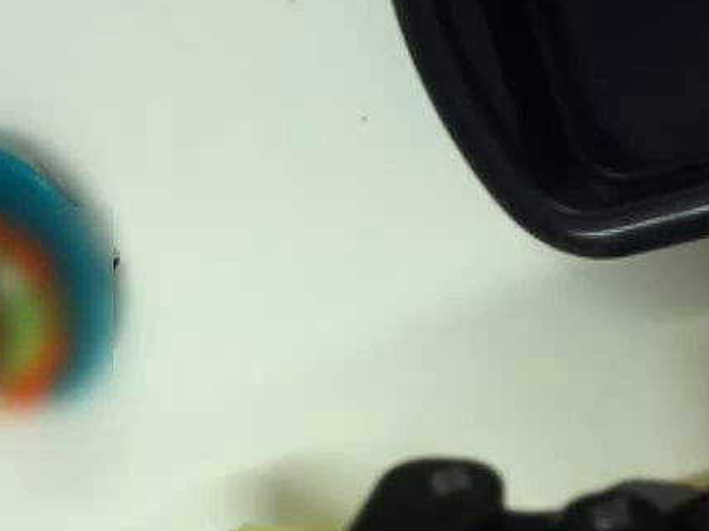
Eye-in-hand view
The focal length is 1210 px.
- How far does the camera sit from the point at (579, 135)? In cm, please. Round it.
= 34
- Who is nearer to the camera, the point at (528, 112) or the point at (384, 418)?
= point at (528, 112)
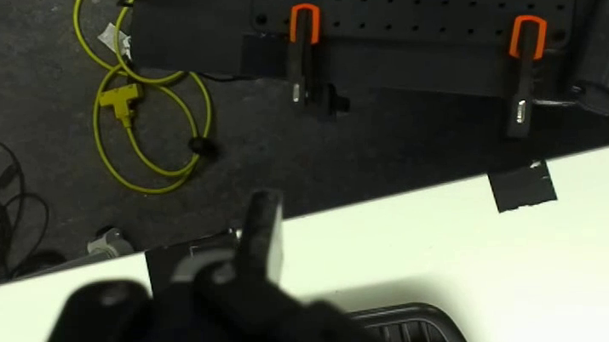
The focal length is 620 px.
- How far does the camera sit from the point at (354, 130)? In cm, please. Round it.
= 143
- Who is nearer to the camera, the point at (0, 79) or the point at (232, 28)?
= point at (232, 28)
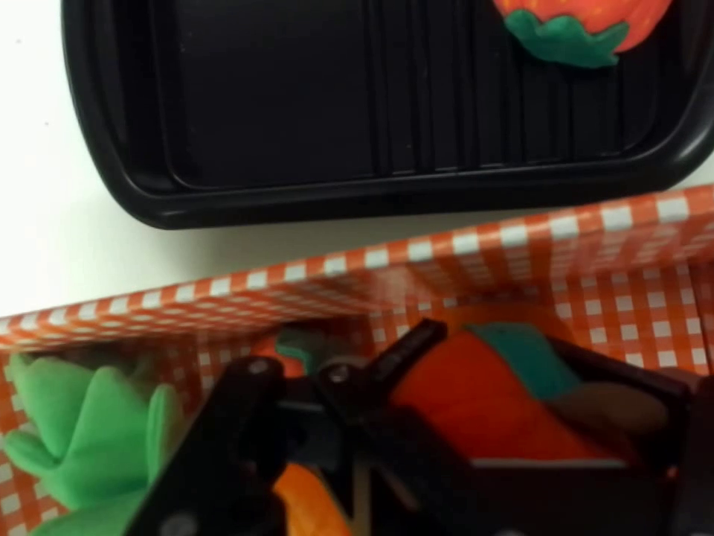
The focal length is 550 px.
- How far does the camera sit from the point at (645, 347)? In cm, please. Round it.
= 20
- Who is nearer to the camera, the point at (617, 361) or the point at (530, 500)?
= point at (530, 500)
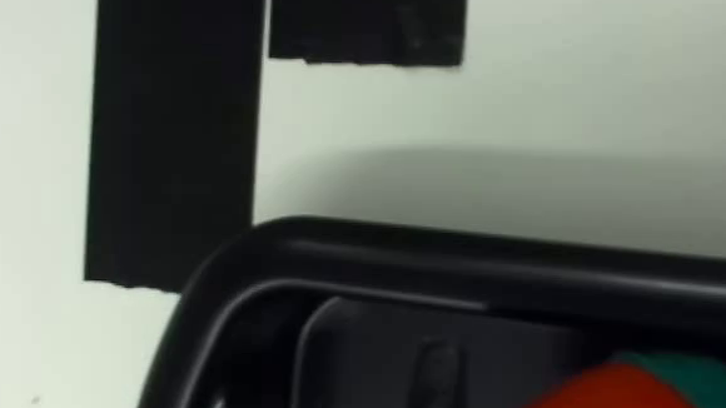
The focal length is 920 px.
- How far does the camera sit from the point at (73, 260)? In cm, please. Round it.
= 25
- Who is nearer to the camera, the point at (254, 288) or the point at (456, 285)?
= point at (456, 285)
